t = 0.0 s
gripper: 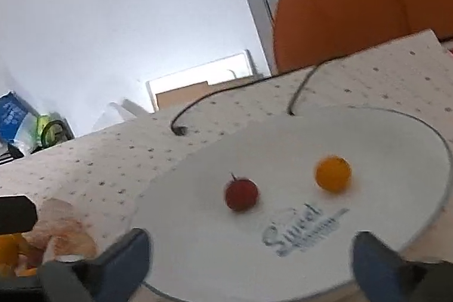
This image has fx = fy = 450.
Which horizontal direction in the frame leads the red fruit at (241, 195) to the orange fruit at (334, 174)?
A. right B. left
A
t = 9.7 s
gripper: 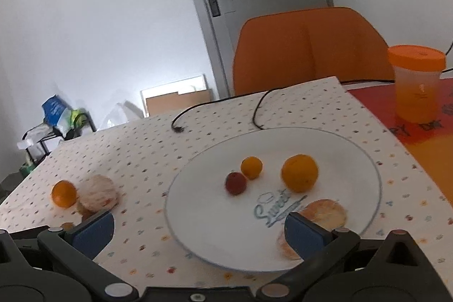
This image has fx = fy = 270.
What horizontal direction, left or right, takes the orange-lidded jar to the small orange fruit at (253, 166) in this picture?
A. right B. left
B
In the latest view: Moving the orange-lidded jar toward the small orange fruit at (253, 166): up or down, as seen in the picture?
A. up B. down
B
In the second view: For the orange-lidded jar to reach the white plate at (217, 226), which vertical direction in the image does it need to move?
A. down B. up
A
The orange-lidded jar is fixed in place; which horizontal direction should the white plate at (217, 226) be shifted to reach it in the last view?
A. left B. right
B
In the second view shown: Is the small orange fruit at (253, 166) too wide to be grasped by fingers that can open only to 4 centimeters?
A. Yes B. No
B
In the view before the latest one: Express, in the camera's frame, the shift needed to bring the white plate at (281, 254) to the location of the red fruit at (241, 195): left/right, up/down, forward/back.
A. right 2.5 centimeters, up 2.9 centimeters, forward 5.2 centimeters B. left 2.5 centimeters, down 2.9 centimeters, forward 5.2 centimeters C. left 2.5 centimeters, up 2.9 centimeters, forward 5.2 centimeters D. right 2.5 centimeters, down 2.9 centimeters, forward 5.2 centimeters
C
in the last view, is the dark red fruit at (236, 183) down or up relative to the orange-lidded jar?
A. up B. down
B
